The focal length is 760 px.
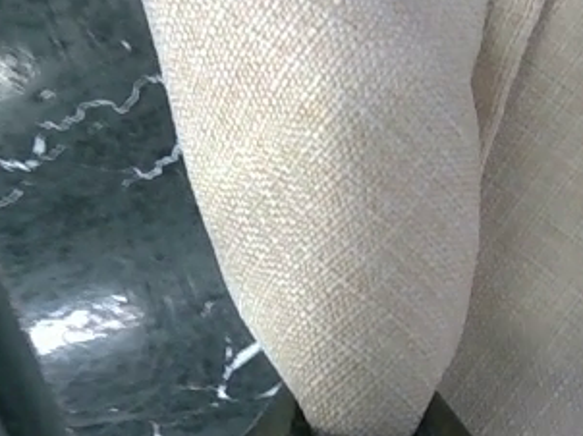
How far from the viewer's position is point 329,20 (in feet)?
0.337

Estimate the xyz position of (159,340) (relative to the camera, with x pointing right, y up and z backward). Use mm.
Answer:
(-29, -27, -171)

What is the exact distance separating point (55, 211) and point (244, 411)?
0.199ft

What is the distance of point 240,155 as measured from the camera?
0.111 m

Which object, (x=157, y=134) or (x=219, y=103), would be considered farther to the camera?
(x=157, y=134)

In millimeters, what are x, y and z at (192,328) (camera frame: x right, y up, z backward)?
(-21, -24, -166)

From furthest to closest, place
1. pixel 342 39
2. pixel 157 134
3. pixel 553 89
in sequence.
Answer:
pixel 157 134 → pixel 553 89 → pixel 342 39

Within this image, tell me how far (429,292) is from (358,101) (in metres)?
0.029

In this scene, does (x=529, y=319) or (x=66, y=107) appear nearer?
(x=529, y=319)

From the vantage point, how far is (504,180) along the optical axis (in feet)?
0.438

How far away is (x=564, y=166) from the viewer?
0.422 feet

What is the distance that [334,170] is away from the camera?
105 mm

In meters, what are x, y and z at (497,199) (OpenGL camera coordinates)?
(0.037, 0.003, -0.135)

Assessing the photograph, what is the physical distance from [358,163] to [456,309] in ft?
0.095

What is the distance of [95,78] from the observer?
16.2 cm

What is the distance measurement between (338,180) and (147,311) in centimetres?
7.9

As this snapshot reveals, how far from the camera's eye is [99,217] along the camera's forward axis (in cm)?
16.9

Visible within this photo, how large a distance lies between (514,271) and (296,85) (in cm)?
5.8

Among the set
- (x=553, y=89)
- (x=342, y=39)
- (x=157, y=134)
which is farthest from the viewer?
(x=157, y=134)

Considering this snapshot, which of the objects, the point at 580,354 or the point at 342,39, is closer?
the point at 342,39

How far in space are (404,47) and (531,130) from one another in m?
0.037

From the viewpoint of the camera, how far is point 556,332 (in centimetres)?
13.5

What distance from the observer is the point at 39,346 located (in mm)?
184
